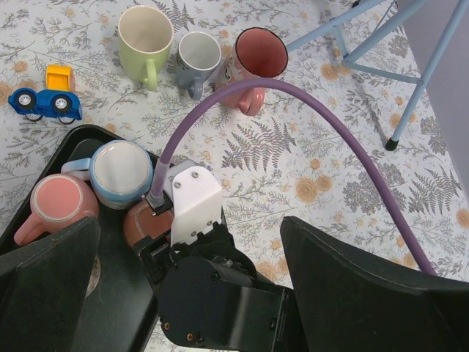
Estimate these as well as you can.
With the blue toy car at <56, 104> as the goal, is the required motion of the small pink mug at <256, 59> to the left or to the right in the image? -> Left.
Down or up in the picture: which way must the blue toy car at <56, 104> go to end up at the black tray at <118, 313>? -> Down.
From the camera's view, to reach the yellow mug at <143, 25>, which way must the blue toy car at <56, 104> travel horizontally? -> Right.
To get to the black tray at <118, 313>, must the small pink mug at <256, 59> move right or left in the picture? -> Left.
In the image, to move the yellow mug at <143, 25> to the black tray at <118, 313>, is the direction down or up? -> Down.
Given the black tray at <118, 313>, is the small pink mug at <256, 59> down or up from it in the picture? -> Up.
